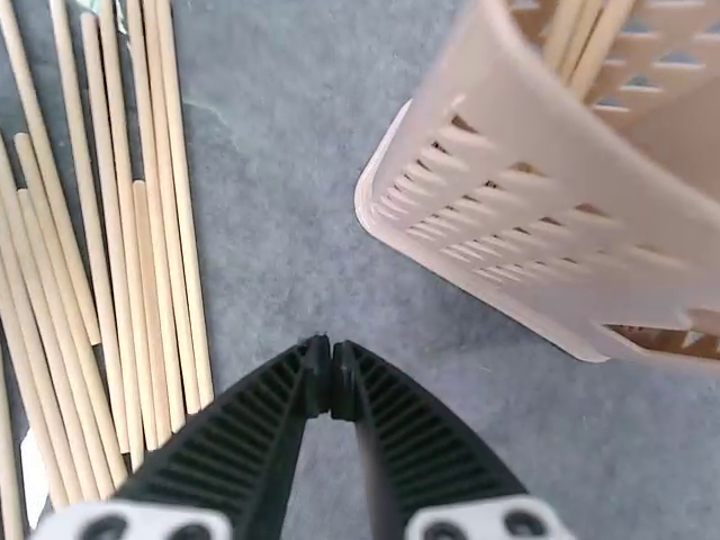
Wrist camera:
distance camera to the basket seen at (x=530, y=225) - 5 in
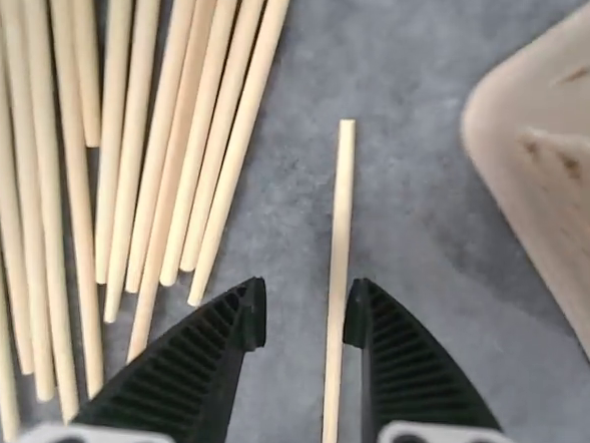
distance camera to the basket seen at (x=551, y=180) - 4 in
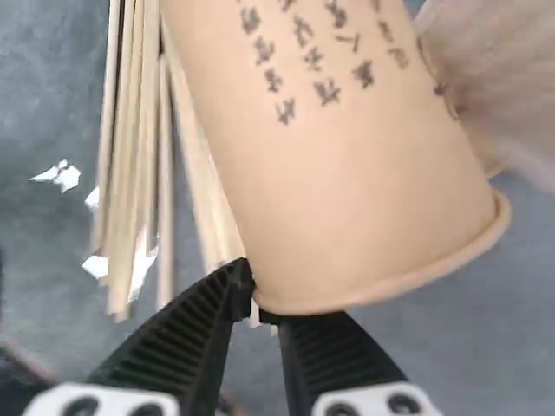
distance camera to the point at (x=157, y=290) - 9 in
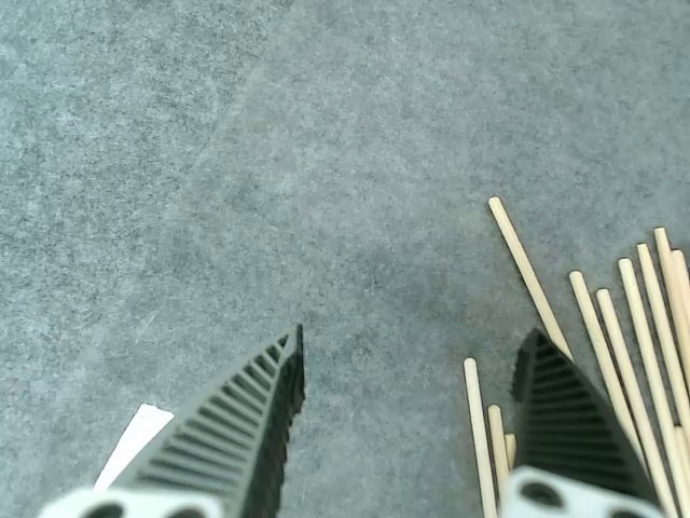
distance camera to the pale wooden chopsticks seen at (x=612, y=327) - 9 in
